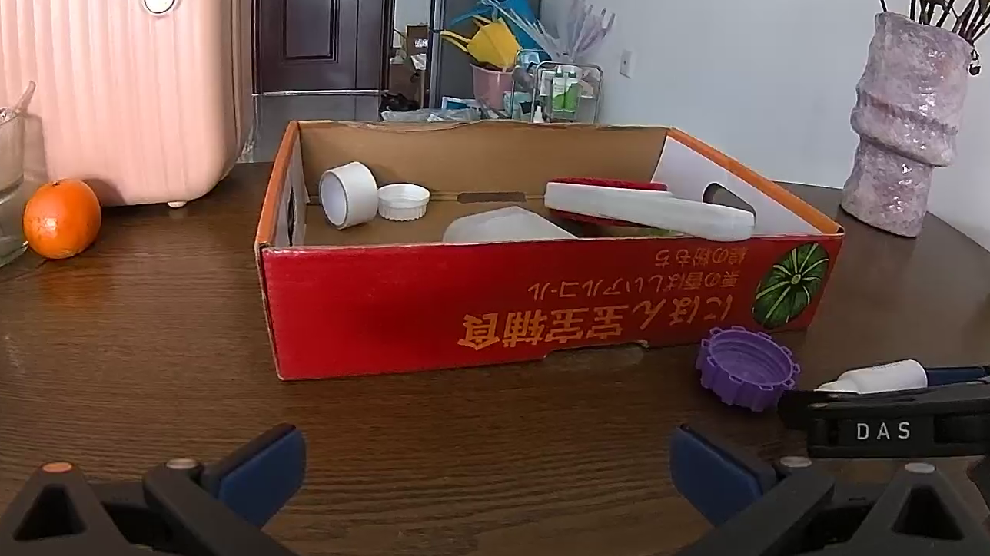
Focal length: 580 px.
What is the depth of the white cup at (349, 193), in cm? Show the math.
Physical size ≈ 4.2 cm
Edge pixels: (340, 167), (359, 223)
Apparent size = √((359 − 340)² + (223 − 167)²) = 59 px
Distance from the camera = focal length × physical size ÷ apparent size = 580 × 4.2 ÷ 59 = 41.3 cm
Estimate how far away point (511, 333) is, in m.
0.272
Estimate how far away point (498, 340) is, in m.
0.273
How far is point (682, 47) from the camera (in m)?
1.413
